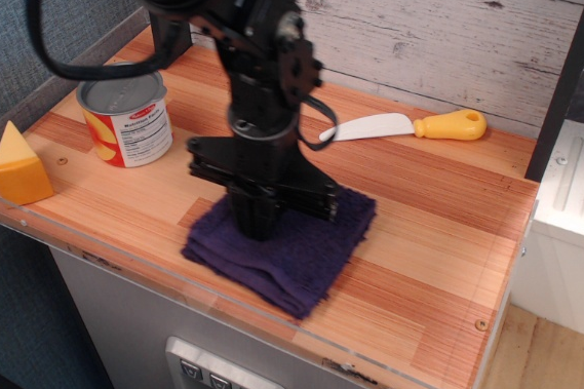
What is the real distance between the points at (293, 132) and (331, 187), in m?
0.042
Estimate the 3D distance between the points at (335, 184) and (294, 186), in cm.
2.5
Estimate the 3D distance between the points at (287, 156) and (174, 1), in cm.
17.6
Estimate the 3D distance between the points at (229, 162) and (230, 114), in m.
0.045
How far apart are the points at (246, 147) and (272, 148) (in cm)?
1.7
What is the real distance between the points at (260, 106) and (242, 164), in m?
0.054
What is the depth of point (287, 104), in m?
0.343
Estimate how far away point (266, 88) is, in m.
0.330
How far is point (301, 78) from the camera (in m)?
0.339
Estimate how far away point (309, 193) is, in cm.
40.4
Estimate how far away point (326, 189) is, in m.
0.382
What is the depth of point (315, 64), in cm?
34.7
